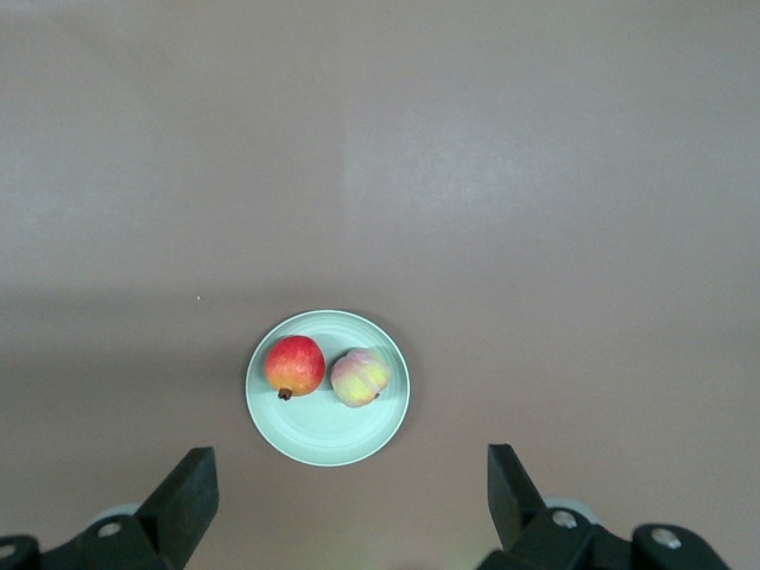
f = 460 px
(1) Are my fingertips within 0.63 m of the fruit at (293, 367)?
Solution: yep
